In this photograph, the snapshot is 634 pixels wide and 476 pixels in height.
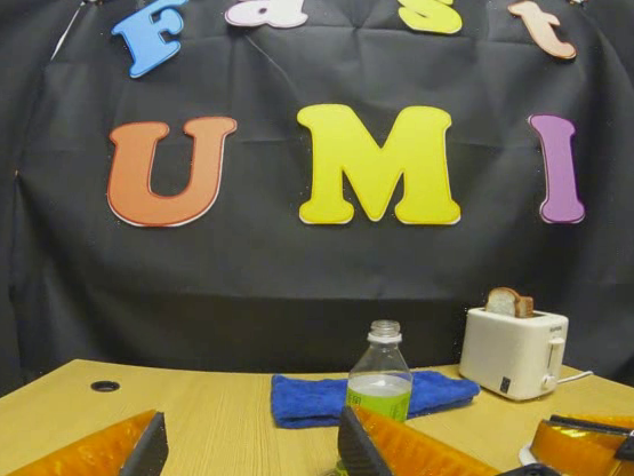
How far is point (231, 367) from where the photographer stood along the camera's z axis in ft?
2.14

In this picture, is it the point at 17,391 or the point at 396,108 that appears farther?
the point at 396,108

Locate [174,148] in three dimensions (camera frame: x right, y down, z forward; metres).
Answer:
(-0.292, -0.220, 0.697)

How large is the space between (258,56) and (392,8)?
1.306 ft

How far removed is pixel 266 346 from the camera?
658 millimetres

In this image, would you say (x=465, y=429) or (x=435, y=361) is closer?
(x=465, y=429)

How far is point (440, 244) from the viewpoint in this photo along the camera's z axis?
696mm

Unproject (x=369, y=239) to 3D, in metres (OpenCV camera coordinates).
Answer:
(0.102, 0.003, 0.690)

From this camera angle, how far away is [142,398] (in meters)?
0.46

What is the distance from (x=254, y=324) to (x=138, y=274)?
0.25m

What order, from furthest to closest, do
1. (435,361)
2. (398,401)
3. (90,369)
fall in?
(435,361) > (90,369) > (398,401)

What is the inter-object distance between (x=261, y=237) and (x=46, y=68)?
0.78 metres

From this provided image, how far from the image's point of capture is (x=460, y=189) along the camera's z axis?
2.328ft

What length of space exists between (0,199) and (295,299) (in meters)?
0.68

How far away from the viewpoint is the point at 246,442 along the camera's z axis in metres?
0.37

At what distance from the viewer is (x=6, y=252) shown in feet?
1.83

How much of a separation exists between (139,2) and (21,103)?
49.6 centimetres

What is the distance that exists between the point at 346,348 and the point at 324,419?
245mm

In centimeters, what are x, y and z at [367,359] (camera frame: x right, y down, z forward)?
(4.4, 11.1, 28.0)

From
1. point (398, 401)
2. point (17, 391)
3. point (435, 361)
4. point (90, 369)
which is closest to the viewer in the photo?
point (398, 401)

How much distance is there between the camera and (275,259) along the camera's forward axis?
671mm

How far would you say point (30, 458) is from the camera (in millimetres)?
221
